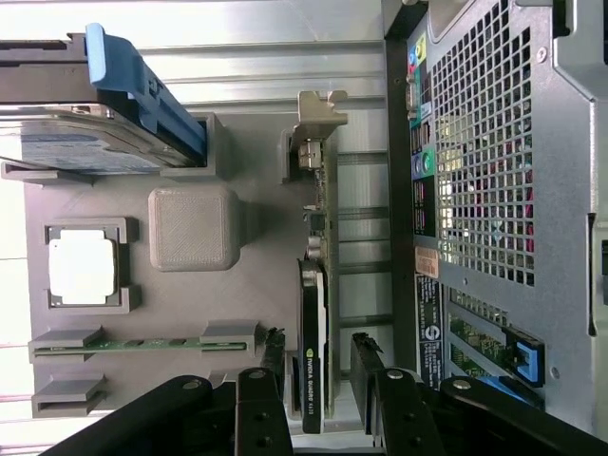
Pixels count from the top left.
Relative to the point at <420, 408>, the gpu seen at <313, 286> is further back by 10 centimeters.
The point at <484, 17> appears at a camera distance of 16 centimeters.
The real-world distance between the gpu seen at <313, 286> and the point at <149, 117> is approximately 11 centimeters.
Depth comparison of the point at <524, 384> and the point at <597, 172>: the farther is the point at <524, 384>.
By my estimate, the point at <129, 362> is 26 centimeters from the camera.
